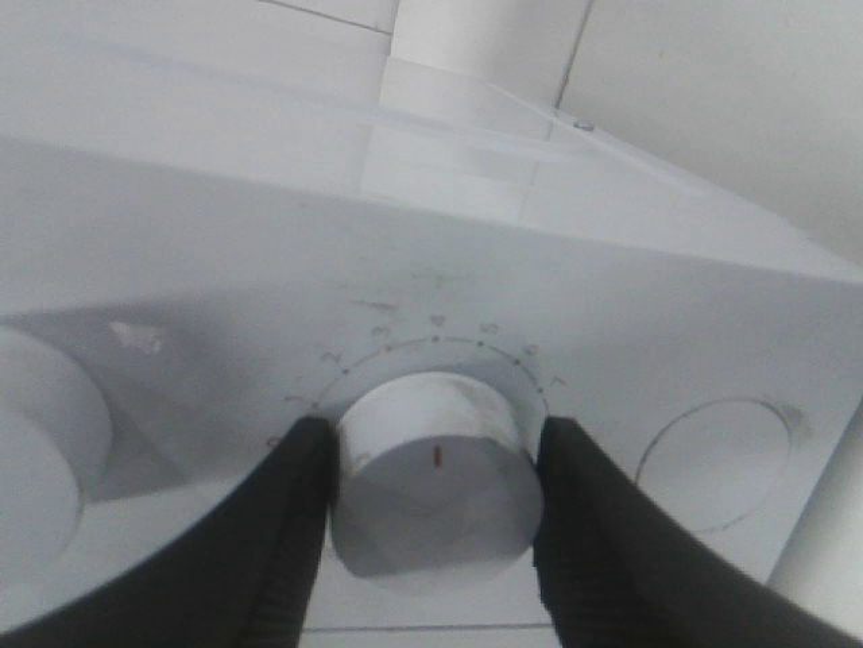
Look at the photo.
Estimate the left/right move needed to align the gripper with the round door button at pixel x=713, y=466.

2.2 in to the right to line up with the round door button at pixel x=713, y=466.

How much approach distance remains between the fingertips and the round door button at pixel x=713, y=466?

0.4 in forward.

